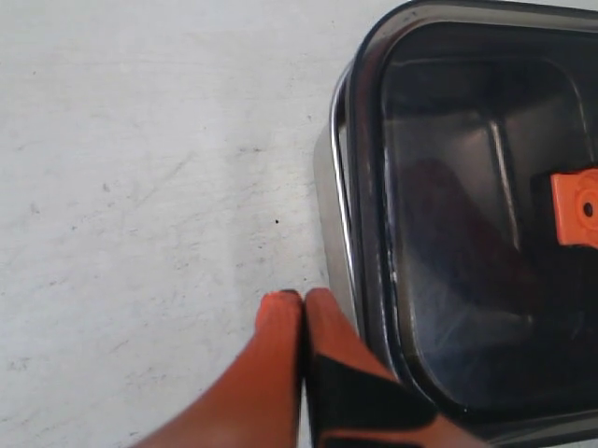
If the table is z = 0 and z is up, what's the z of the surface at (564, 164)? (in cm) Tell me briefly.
Its height is 3.4 centimetres.
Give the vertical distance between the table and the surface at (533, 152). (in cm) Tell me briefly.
It's 2.1 centimetres up.
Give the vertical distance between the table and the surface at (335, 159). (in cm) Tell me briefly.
Its height is 6.2 centimetres.
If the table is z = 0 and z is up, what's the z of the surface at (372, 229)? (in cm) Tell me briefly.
It's 6.5 centimetres up.
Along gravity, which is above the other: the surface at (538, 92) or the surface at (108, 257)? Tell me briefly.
It's the surface at (538, 92).
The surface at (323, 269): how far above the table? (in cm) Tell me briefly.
It's 0.0 centimetres up.
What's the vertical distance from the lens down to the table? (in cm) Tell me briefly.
It's 20.8 centimetres up.
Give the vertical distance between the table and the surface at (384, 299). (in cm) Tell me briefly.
It's 6.5 centimetres up.
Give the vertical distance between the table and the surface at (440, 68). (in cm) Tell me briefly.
It's 4.5 centimetres up.
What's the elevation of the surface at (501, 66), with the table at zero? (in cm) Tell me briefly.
Its height is 4.4 centimetres.
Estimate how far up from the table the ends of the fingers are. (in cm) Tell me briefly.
The tips are 9.0 centimetres up.
